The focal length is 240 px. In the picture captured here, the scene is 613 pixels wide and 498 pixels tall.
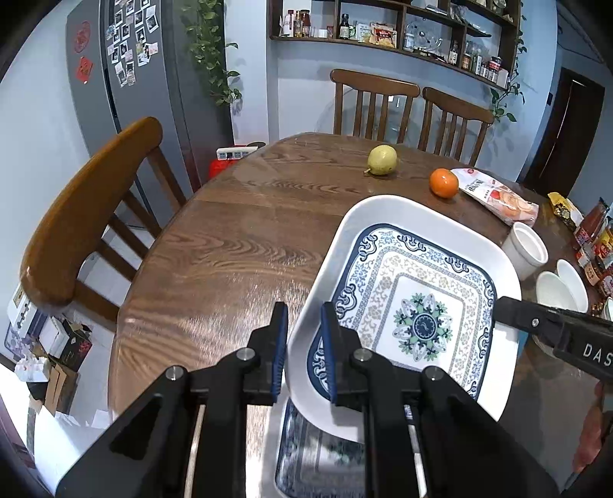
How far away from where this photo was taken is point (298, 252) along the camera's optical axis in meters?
0.295

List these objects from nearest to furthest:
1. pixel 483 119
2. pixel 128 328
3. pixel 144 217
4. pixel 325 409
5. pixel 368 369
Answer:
1. pixel 368 369
2. pixel 325 409
3. pixel 128 328
4. pixel 144 217
5. pixel 483 119

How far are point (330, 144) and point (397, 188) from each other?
21.0cm

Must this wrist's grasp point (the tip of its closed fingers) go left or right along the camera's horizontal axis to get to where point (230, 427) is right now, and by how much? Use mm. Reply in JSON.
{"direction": "left", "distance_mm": 20}

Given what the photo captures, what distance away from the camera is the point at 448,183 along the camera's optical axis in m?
0.364

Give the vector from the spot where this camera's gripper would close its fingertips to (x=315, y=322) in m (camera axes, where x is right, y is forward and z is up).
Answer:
(0.005, -0.007, -0.004)

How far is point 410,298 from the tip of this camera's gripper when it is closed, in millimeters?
65

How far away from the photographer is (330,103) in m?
1.161

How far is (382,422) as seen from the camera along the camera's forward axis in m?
0.047

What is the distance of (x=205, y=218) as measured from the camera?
33.5cm

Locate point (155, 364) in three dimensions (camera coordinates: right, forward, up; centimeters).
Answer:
(-16.0, 18.6, -11.9)

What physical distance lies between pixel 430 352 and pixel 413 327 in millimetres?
20

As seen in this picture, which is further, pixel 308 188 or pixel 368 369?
pixel 308 188

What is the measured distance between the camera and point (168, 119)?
76.2 centimetres

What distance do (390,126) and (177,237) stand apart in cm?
122.0

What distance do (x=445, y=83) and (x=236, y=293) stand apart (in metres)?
1.450

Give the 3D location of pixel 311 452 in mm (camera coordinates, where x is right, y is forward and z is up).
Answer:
(3, 143, -168)

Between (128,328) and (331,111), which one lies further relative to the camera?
(331,111)

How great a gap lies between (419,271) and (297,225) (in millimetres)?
210

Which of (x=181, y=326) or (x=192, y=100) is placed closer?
(x=181, y=326)

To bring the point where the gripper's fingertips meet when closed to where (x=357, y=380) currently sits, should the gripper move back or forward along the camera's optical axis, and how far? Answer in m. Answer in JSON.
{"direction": "back", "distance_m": 0.063}

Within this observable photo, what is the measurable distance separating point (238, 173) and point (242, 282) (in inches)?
9.83

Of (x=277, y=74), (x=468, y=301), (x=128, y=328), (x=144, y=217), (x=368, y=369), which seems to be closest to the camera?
(x=368, y=369)

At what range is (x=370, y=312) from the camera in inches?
5.13

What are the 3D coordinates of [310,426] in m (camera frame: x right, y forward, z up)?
(0.003, 0.160, -0.149)

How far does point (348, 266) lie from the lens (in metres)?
0.143

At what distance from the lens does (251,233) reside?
31.4cm
